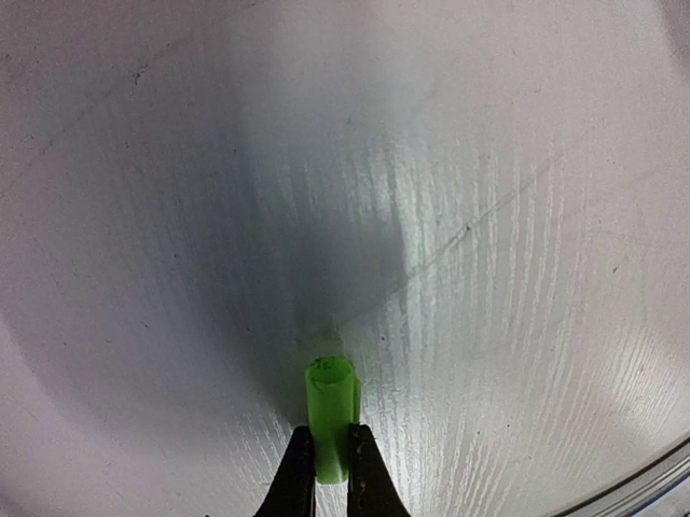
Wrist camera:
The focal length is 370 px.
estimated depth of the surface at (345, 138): 2.6 inches
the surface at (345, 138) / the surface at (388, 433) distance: 3.4 inches
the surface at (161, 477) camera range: 4.2 inches
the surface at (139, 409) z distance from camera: 3.6 inches
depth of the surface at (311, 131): 2.6 inches
